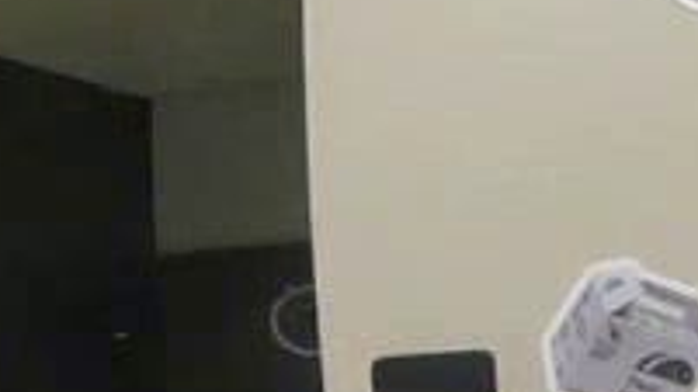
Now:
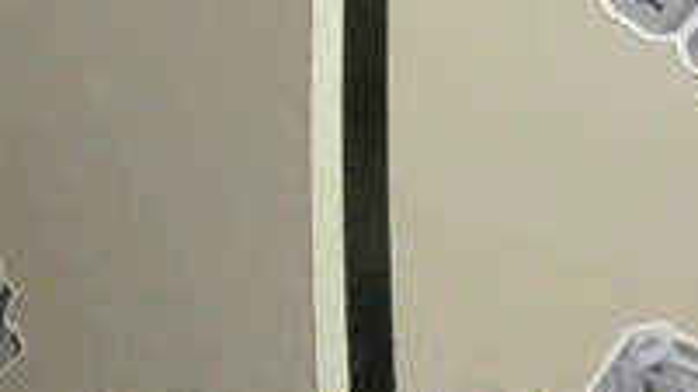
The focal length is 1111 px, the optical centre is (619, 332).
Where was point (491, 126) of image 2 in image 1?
[440, 66]
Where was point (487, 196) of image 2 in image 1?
[439, 138]
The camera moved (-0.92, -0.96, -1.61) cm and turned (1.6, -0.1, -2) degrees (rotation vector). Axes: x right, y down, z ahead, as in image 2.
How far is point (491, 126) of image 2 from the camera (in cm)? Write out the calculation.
In image 1: (440, 66)
Lens distortion: too large to triangulate
Depth by eye ~ 32.5 cm
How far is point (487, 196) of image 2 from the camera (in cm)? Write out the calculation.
In image 1: (439, 138)
Lens distortion: too large to triangulate
Depth by eye ~ 32.5 cm
